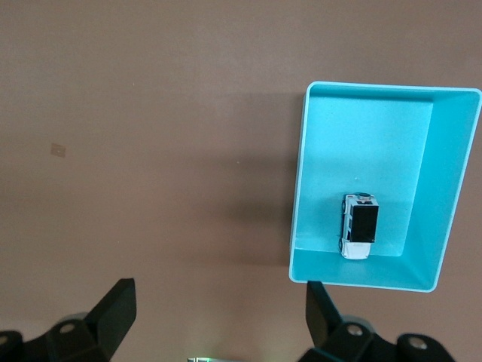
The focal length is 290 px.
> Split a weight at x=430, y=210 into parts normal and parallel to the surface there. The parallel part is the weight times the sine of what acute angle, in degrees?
87
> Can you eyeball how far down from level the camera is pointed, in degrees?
76
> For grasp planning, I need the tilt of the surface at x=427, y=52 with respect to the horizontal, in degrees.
0
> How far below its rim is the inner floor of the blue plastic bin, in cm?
9.7
